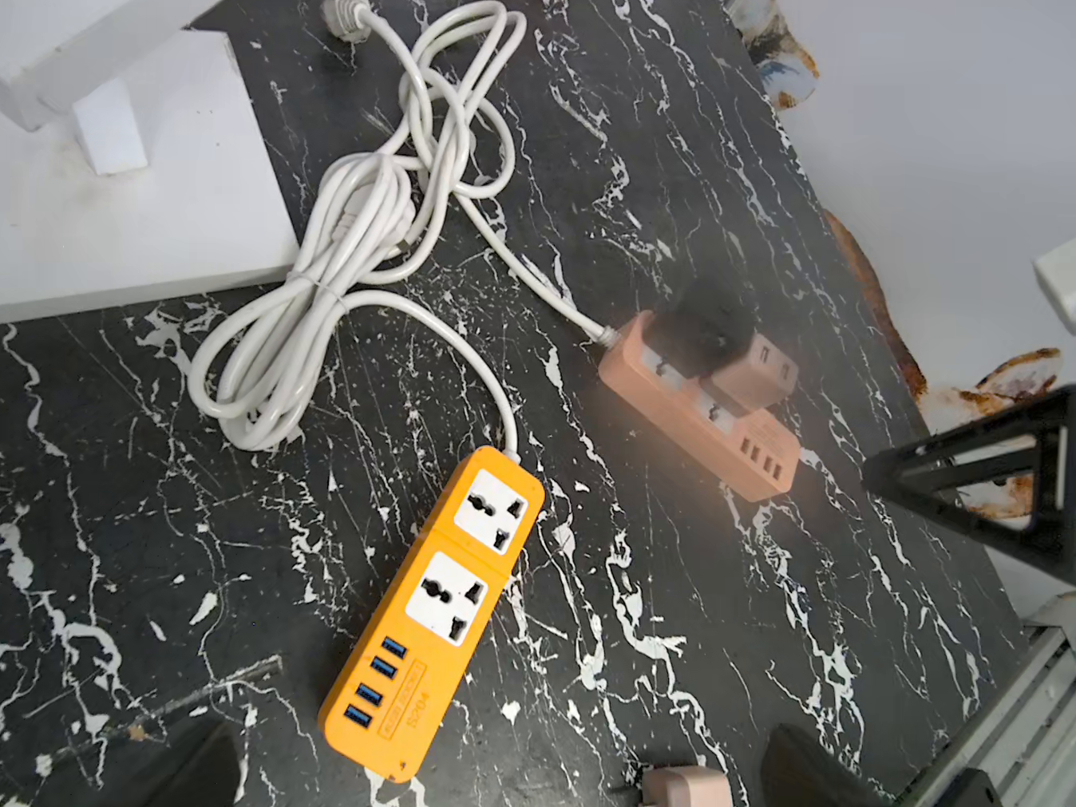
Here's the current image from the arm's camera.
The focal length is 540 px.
Q1. For my lab report, what is the width of the orange power strip?
[1] 0.034 m [2] 0.051 m [3] 0.075 m [4] 0.023 m
A1. 2

Q2. Give me the range from the camera to the orange power strip.
[1] 0.127 m [2] 0.263 m [3] 0.546 m
A2. 2

